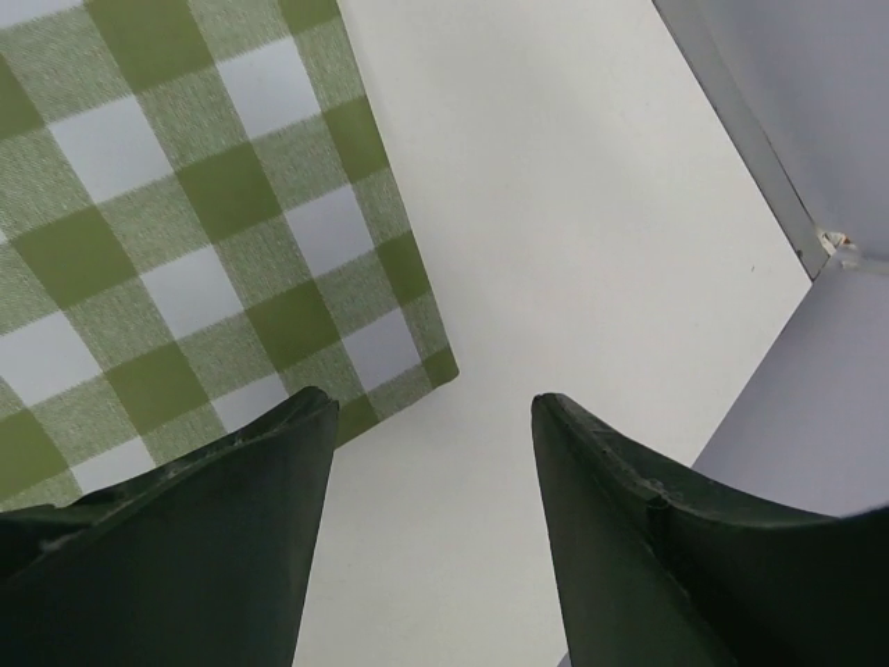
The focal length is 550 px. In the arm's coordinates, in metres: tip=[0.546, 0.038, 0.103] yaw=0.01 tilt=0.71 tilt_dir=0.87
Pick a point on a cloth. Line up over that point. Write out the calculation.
Cloth: at (211, 256)
Spot straight below the gripper: (335, 320)
Offset right in the picture ~ -0.042 m
Offset up in the picture ~ 0.029 m
Picture right, in the arm's axes = (cos(yaw), sin(yaw)) = (cos(0.01), sin(0.01)) = (1.000, 0.010)
Picture up, in the arm's axes = (-sin(yaw), cos(yaw)) = (-0.010, 1.000)
Move = offset right * picture right + offset up * picture up = -0.042 * (1.000, 0.010) + 0.029 * (-0.010, 1.000) = (-0.042, 0.029) m
Goal = tip + move = (0.546, 0.038) + (-0.042, 0.029) = (0.504, 0.067) m
Distance to move = sqrt((-0.042)**2 + 0.029**2) = 0.051 m
Lined up before the move (within 0.02 m)? 0.051 >= 0.02, so no
